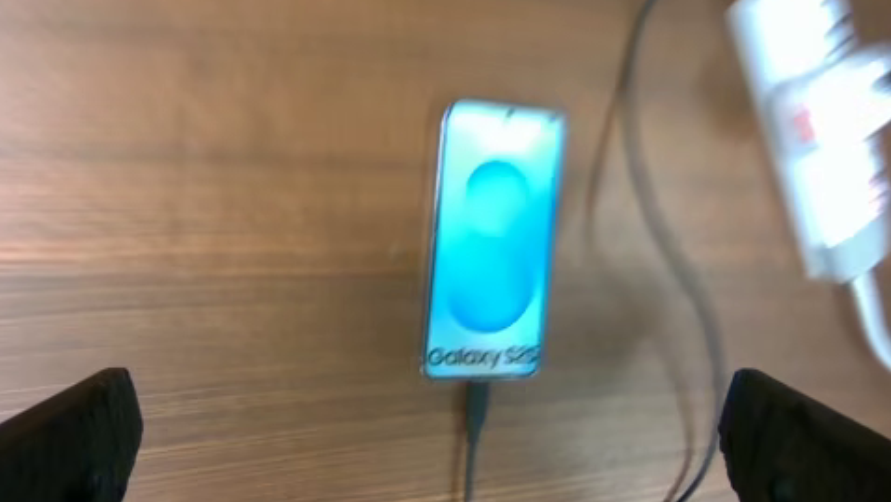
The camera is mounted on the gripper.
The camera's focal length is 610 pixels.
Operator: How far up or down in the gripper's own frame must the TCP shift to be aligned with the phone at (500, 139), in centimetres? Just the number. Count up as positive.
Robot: -4.8
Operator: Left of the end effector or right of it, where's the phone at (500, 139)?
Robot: right
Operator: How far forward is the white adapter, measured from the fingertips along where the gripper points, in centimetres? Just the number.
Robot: 26.3
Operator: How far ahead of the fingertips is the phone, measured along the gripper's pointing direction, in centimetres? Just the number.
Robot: 23.3
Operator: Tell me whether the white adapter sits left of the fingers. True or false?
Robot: False.
